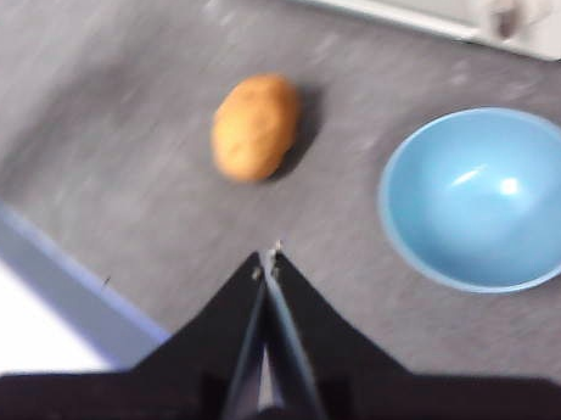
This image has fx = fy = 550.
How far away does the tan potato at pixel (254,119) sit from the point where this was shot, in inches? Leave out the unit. 16.8
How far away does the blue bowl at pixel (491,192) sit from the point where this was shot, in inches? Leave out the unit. 15.1
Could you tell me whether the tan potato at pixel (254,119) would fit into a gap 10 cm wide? Yes
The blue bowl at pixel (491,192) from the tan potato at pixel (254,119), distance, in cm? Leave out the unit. 17.9
